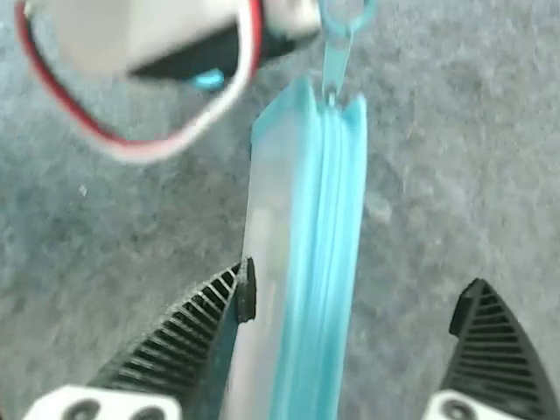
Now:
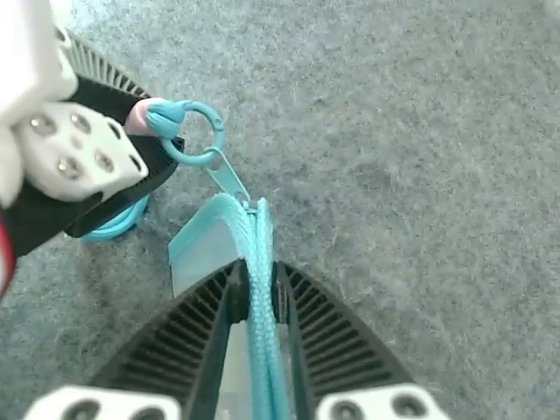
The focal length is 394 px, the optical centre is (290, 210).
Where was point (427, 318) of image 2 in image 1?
[474, 228]
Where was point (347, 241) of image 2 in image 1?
[421, 138]
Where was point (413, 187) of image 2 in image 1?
[501, 98]
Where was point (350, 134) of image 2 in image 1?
[454, 24]
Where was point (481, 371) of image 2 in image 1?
[508, 284]
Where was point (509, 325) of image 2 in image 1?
[547, 251]
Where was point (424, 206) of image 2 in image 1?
[506, 120]
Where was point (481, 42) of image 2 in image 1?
out of view
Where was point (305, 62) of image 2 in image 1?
out of view
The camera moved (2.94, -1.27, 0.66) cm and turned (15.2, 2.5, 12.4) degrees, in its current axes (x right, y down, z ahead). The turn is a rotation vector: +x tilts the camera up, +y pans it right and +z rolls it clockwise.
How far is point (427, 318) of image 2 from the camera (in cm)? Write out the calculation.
Same point in image 1: (474, 228)
Lens distortion: small
With the camera's turn undone = (474, 228) rotated by (-15.2, -2.5, -12.4) degrees = (470, 294)
Shift in x = 470 - 427 = 43 px
Pixels from centre = 470 - 290 = 180 px
Depth = (focal length * move right - pixels from centre * move ahead) / shift = (394 * 2.94 - 180 * 0.66) / 43 = (1158.36 - 118.8) / 43 = 1039.56 / 43 = 24.2 cm
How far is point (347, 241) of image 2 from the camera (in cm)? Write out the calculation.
Same point in image 1: (421, 138)
Lens distortion: small
With the camera's turn undone = (421, 138) rotated by (-15.2, -2.5, -12.4) degrees = (393, 219)
Shift in x = 393 - 347 = 46 px
Pixels from centre = 393 - 290 = 103 px
Depth = (focal length * move right - pixels from centre * move ahead) / shift = (394 * 2.94 - 103 * 0.66) / 46 = (1158.36 - 67.98) / 46 = 1090.38 / 46 = 23.7 cm
